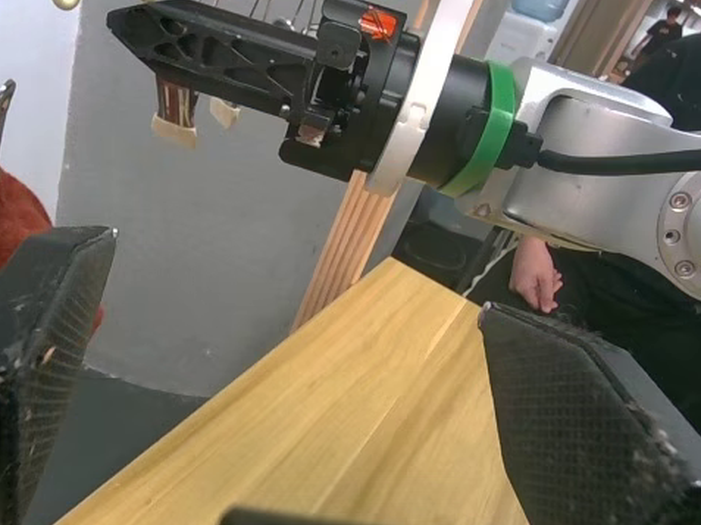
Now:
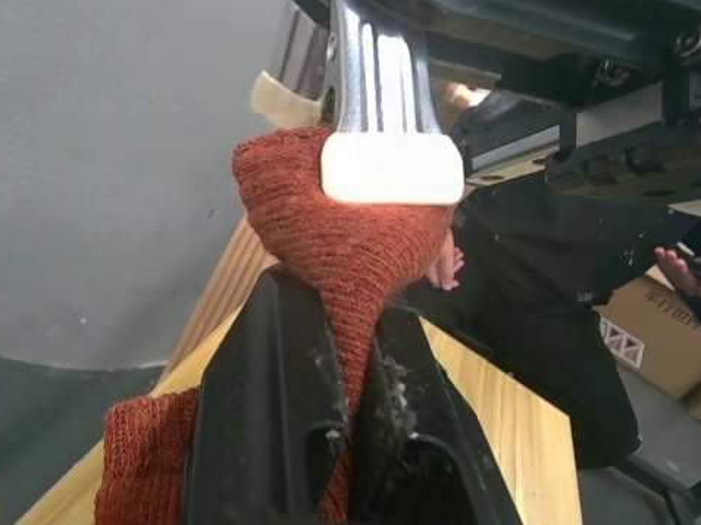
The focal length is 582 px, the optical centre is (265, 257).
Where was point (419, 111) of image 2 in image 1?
moved
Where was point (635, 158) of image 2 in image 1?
moved
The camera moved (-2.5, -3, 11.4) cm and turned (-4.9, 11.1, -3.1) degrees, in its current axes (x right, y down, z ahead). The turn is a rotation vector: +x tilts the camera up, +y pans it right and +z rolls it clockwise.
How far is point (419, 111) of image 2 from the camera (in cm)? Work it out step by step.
Same point in image 1: it moved, so can't triangulate
Estimated depth: about 8.7 cm
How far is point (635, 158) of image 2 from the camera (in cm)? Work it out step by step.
Same point in image 1: it moved, so can't triangulate
Estimated depth: about 10.4 cm
